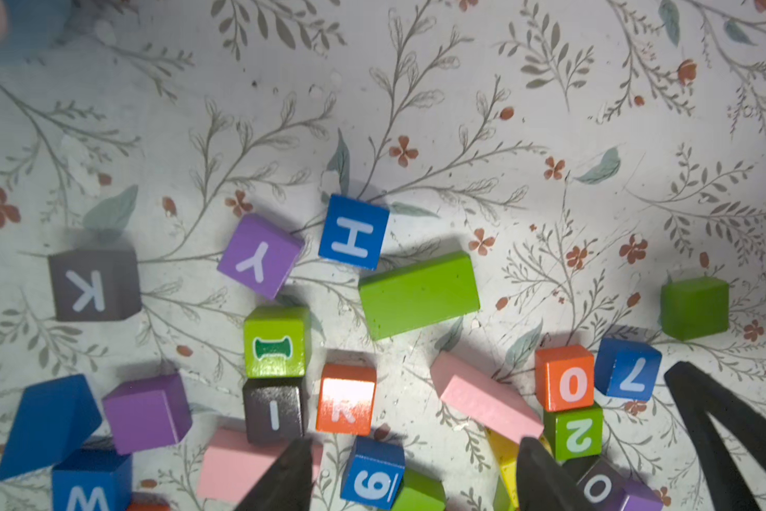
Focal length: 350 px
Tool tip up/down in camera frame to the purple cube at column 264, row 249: up
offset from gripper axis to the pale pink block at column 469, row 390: right 2.3 cm / down 4.9 cm
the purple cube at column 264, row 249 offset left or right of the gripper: left 7.7 cm
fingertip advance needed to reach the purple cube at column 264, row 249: 9.2 cm
